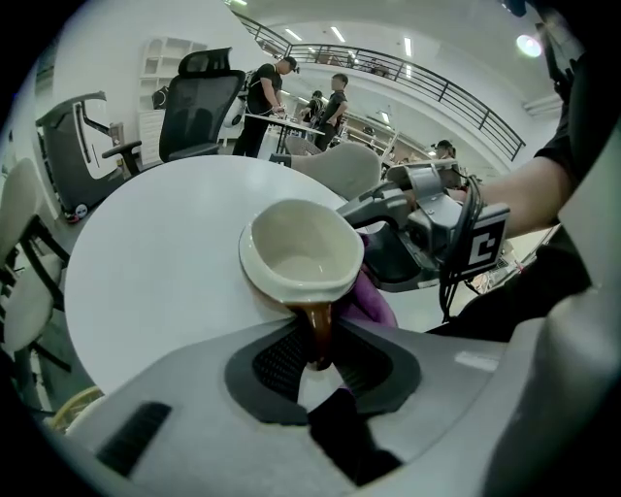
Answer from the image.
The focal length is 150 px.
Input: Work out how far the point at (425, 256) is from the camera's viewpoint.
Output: Close to 12.2 cm.
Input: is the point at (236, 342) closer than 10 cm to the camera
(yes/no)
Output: Yes.
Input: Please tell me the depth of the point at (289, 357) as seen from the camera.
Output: Somewhere near 7.8 cm.
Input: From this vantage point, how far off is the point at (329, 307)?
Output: Around 9.7 cm.
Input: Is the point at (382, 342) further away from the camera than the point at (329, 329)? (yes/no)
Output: No.
